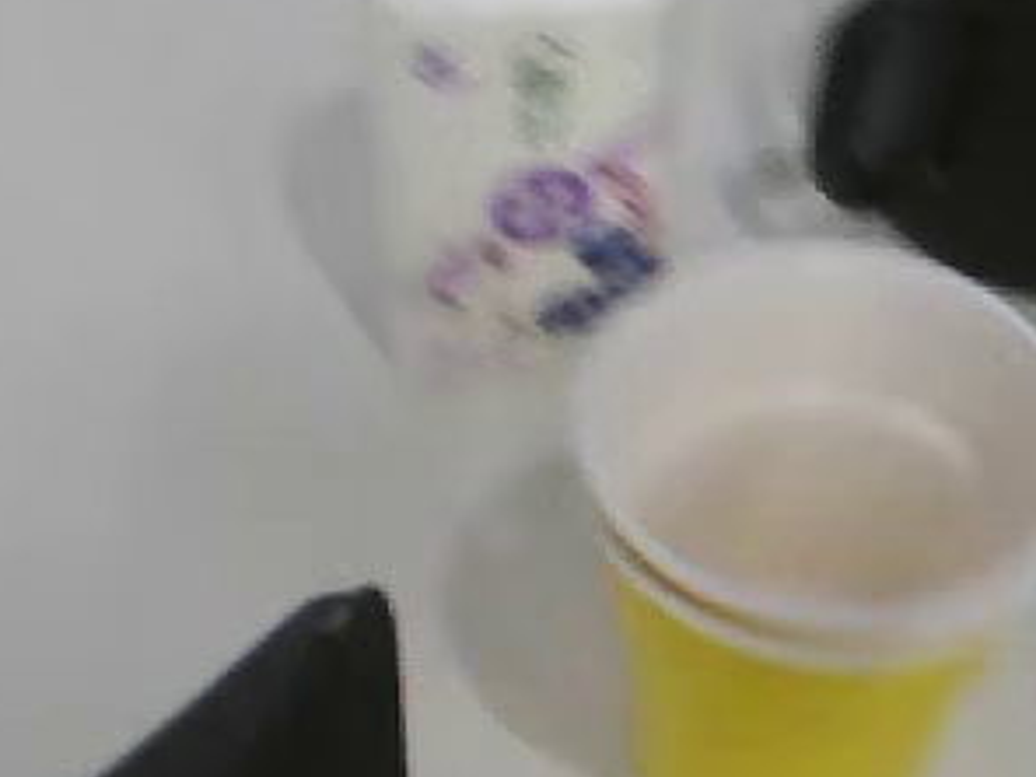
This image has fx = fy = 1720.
Tell me how wide the yellow cup seen at column 796, row 698 is.
A: 3.3 cm
B: 6.5 cm
B
